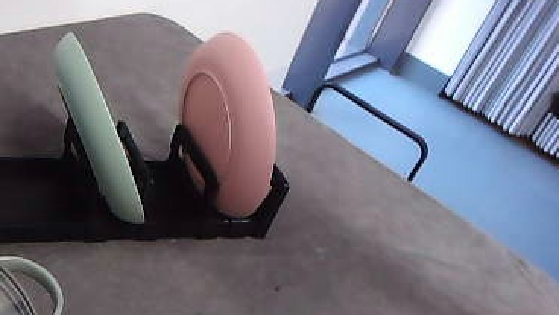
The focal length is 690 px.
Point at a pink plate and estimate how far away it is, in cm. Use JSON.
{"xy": [227, 104], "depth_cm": 68.8}
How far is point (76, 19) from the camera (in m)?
1.113
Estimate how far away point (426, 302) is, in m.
0.807
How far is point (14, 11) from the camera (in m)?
1.005
